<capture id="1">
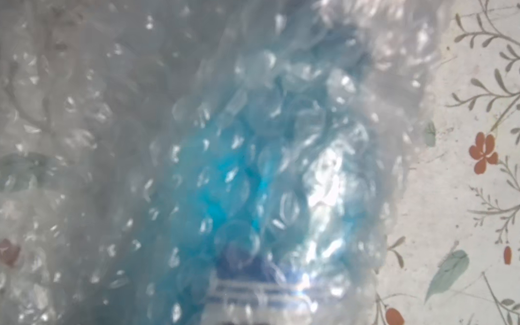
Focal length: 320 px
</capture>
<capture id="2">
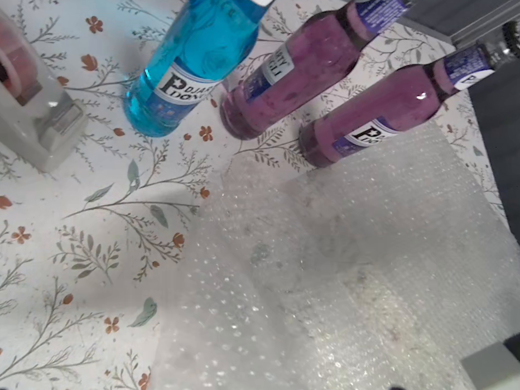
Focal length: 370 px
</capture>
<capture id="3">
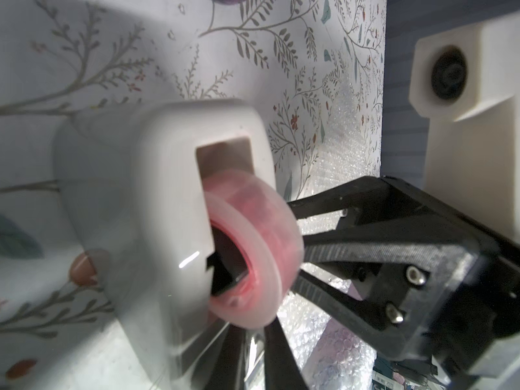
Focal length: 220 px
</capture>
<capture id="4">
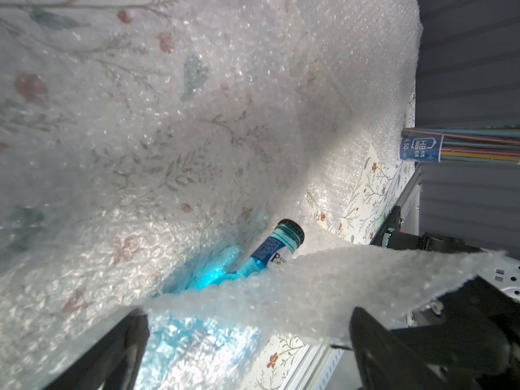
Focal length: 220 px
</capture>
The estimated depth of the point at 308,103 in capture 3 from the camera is 214 millimeters.
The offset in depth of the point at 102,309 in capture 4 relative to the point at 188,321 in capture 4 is -44 millimeters.
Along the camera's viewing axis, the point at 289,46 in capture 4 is 218 millimeters out.
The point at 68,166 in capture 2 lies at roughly 283 millimeters from the camera.
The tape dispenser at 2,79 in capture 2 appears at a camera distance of 229 millimeters.
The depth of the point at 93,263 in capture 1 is 104 millimeters.
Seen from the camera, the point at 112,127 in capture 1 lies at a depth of 109 millimeters.
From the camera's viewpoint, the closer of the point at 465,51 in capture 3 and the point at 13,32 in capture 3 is the point at 13,32 in capture 3.
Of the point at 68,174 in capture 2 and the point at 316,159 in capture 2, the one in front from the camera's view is the point at 68,174 in capture 2.
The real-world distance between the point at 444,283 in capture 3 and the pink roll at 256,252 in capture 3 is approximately 73 millimeters.
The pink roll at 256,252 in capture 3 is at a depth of 57 millimeters.
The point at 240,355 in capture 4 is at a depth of 224 millimeters.
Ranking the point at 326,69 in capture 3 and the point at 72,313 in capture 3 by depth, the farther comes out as the point at 326,69 in capture 3.
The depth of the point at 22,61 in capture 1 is 102 millimeters.
